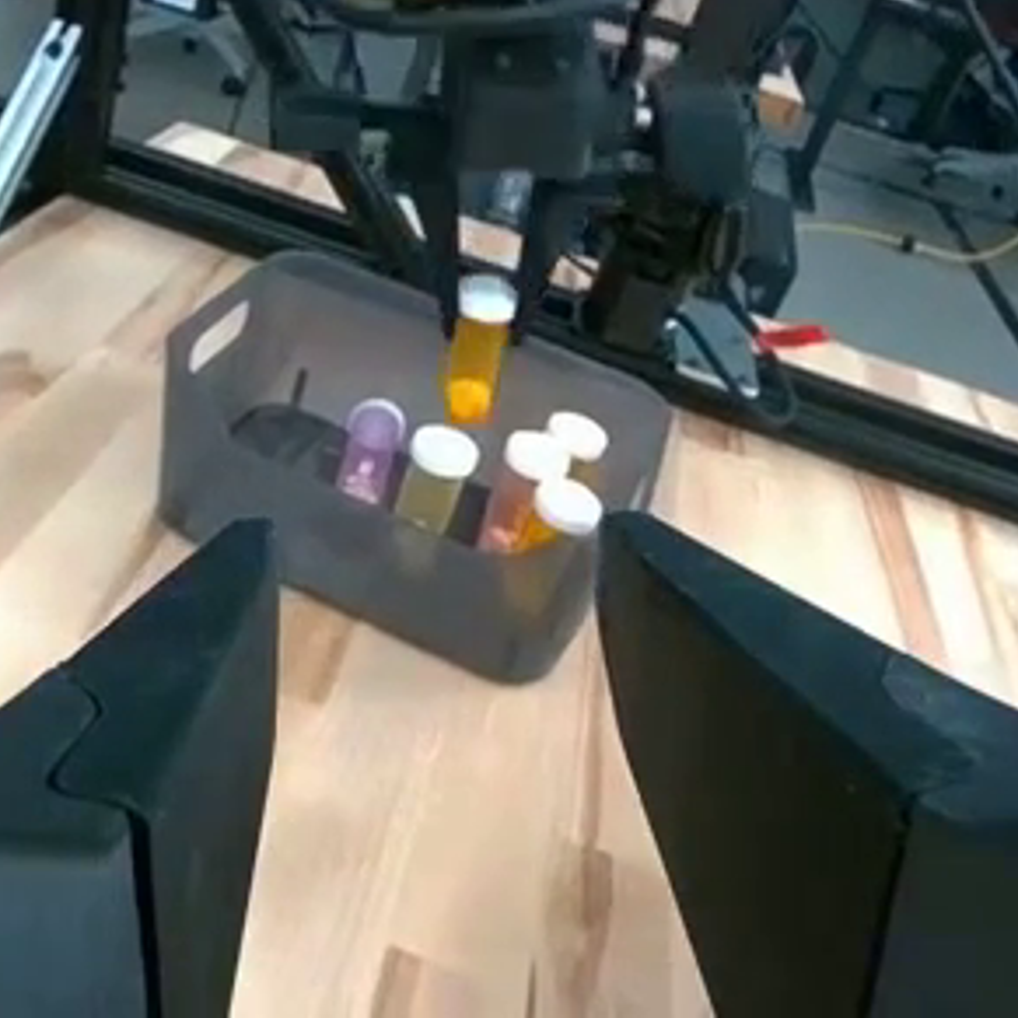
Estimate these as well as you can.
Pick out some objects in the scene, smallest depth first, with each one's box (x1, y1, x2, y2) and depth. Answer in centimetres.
yellow bottle: [528, 479, 605, 549]; 43.1 cm
yellow bottle: [395, 427, 479, 535]; 44.6 cm
purple bottle: [336, 399, 406, 504]; 52.4 cm
gray plastic bin: [157, 252, 672, 682]; 54.5 cm

